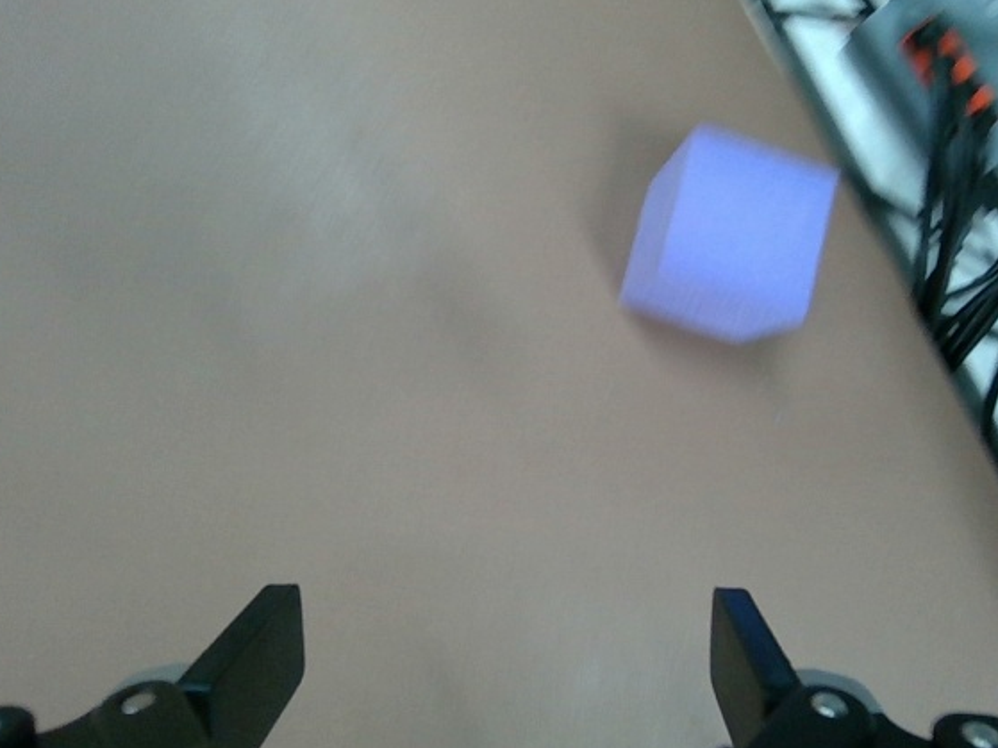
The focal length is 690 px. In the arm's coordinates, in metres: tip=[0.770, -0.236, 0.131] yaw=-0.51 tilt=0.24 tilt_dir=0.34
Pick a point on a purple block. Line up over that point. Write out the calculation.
Purple block: at (736, 209)
Spot straight below the gripper: (477, 538)
Error right in the picture ≈ 0.096 m
Error up in the picture ≈ 0.128 m
Picture right, in the arm's axes = (cos(yaw), sin(yaw)) = (cos(-0.51), sin(-0.51)) = (0.873, -0.488)
Picture up, in the arm's axes = (-sin(yaw), cos(yaw)) = (0.488, 0.873)
Move = error right * picture right + error up * picture up = 0.096 * (0.873, -0.488) + 0.128 * (0.488, 0.873) = (0.146, 0.065) m
New position = tip + move = (0.770, -0.236) + (0.146, 0.065) = (0.916, -0.171) m
Length of the move = sqrt(0.146^2 + 0.065^2) = 0.160 m
Lined up before moving (within 0.02 m)? 0.160 >= 0.02, so no
